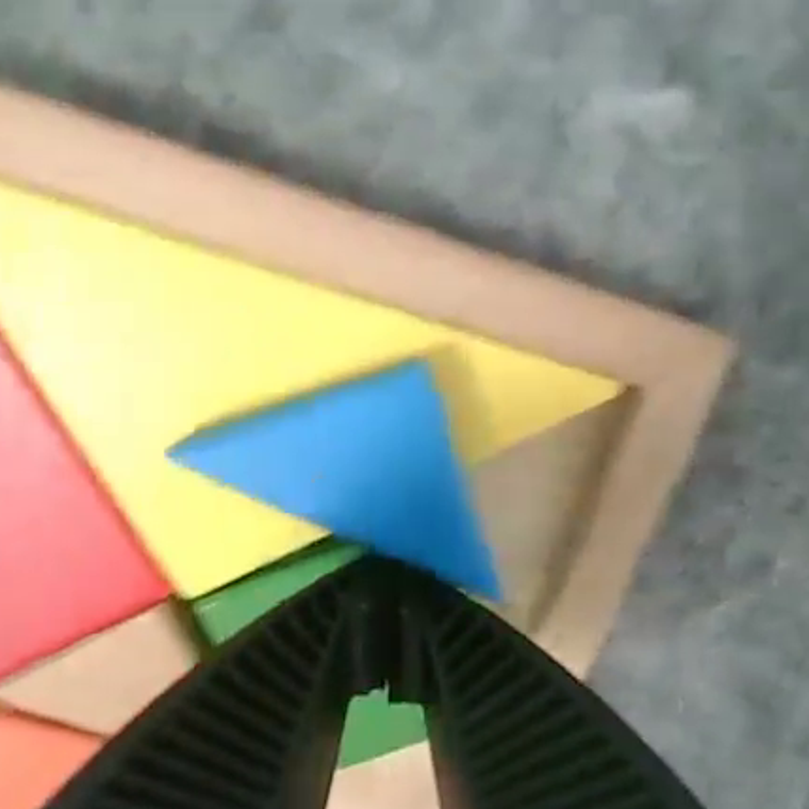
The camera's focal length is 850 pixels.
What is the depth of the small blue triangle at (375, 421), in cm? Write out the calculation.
Real size ≈ 2.6 cm
Endpoints: (330, 531), (400, 362)
Apparent size = √((400 − 330)² + (531 − 362)²) = 183 px
Distance = focal length × real size / apparent size = 850 × 2.6 / 183 = 12.1 cm
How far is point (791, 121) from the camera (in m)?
0.114
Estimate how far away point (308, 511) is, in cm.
11.7
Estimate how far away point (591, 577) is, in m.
0.126
